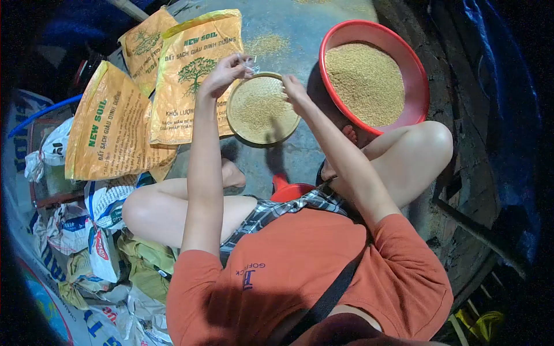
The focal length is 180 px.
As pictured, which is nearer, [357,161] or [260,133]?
[357,161]

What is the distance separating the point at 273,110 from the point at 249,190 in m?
0.310

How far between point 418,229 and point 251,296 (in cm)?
94.0

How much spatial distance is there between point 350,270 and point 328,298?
5.8cm

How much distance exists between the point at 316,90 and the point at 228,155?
413 mm

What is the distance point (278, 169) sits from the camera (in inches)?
25.69

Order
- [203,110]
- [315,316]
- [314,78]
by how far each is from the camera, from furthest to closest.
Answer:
[314,78] → [203,110] → [315,316]

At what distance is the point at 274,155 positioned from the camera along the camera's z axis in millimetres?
647

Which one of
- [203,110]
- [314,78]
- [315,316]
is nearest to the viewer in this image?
[315,316]

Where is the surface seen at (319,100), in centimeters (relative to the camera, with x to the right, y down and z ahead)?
(16.1, -26.1, 59.7)

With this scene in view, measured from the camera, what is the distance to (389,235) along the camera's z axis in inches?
7.73

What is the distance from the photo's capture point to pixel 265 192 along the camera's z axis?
66.3 cm

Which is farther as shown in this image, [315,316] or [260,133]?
[260,133]

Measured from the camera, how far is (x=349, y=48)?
525mm

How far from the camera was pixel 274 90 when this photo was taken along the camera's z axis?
23.64 inches

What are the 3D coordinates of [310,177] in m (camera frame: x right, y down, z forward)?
(0.130, 0.019, 0.653)

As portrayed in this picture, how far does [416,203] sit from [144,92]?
1.415 meters

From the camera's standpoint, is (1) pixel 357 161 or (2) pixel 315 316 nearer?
(2) pixel 315 316

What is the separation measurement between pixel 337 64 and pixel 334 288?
1.996ft

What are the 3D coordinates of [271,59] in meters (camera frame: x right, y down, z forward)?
(-0.015, -0.439, 0.590)

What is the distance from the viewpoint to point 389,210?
0.234 meters

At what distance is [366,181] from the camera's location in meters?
0.289

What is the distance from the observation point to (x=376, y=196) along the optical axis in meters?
0.268
